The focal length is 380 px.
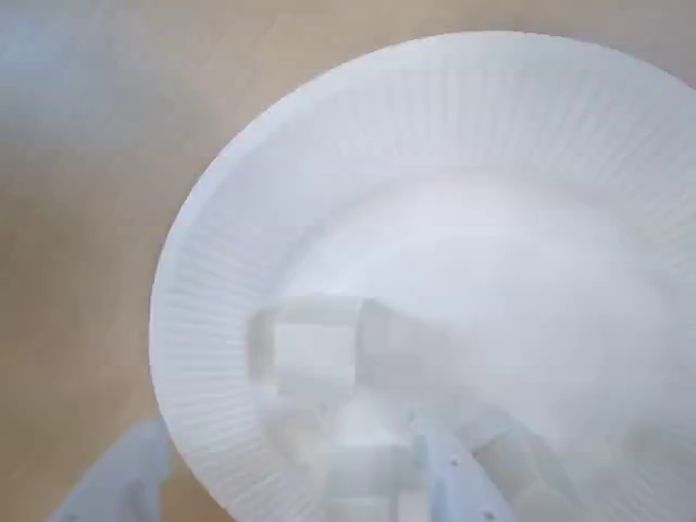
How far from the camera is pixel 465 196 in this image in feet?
0.384

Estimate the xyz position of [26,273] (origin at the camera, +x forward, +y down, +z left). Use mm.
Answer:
(150, -5, 115)

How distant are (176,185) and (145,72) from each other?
0.125 feet

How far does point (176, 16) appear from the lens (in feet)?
0.412

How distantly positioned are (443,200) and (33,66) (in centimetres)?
14.7

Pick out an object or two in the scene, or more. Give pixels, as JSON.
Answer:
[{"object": "block", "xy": [315, 343]}, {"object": "white plate", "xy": [457, 141]}]

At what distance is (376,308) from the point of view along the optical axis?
0.421ft

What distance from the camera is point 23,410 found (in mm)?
167

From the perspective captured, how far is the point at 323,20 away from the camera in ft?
0.401

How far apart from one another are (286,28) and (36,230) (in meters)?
0.118

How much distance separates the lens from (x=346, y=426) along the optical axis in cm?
14.0

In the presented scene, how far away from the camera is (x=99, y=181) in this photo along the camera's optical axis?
14.0cm

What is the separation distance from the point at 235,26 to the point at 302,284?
0.088 m

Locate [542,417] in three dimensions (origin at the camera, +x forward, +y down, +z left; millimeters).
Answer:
(131, 46, -78)

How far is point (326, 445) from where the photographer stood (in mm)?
140
